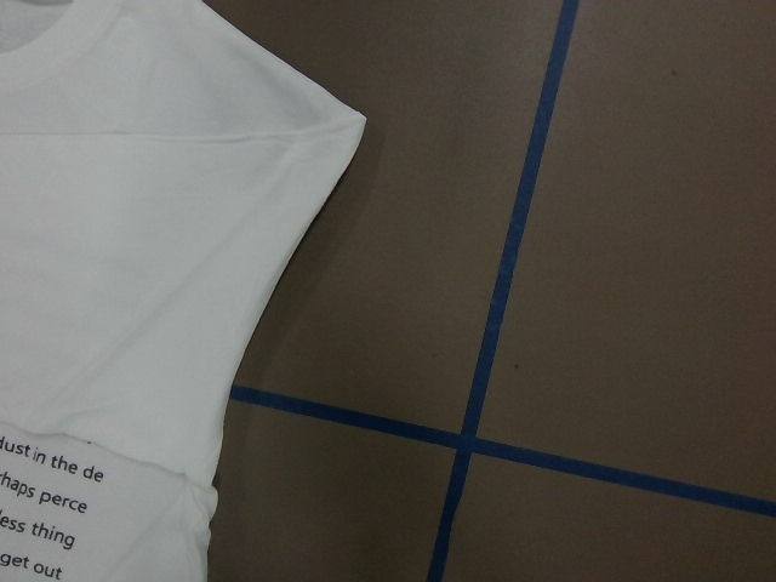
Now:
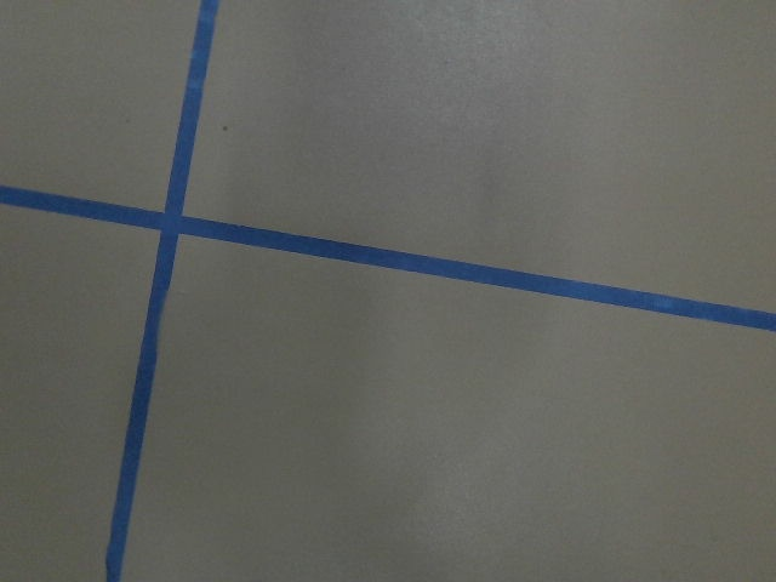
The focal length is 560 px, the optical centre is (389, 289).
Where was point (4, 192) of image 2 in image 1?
[326, 410]
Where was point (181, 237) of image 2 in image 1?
[473, 455]
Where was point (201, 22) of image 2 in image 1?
[501, 275]
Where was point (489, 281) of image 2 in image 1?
[732, 506]
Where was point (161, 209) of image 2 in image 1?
[458, 430]
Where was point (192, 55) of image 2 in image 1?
[492, 302]
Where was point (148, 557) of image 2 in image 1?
out of view
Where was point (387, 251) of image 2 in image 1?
[648, 476]
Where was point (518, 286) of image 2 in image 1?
[757, 511]
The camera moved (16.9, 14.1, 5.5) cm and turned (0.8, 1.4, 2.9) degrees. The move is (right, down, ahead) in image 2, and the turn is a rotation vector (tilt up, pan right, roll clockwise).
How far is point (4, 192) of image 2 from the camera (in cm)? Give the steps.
In image 1: (326, 410)
Lens distortion: small
With the camera's turn undone = (326, 410) rotated by (-0.8, -1.4, -2.9) degrees = (318, 422)
Shift in x = 318 - 4 = 314 px
Pixels from centre = 318 - 389 = -71 px
Depth = (focal length * move right - pixels from centre * move ahead) / shift = (560 * 16.9 - (-71) * 5.5) / 314 = (9464 - (-390.5)) / 314 = 9854.5 / 314 = 31.4 cm
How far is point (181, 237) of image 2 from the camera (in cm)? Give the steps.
In image 1: (473, 455)
Lens distortion: small
With the camera's turn undone = (473, 455) rotated by (-0.8, -1.4, -2.9) degrees = (468, 459)
Shift in x = 468 - 181 = 287 px
Pixels from centre = 468 - 389 = 79 px
Depth = (focal length * move right - pixels from centre * move ahead) / shift = (560 * 16.9 - 79 * 5.5) / 287 = (9464 - 434.5) / 287 = 9029.5 / 287 = 31.5 cm
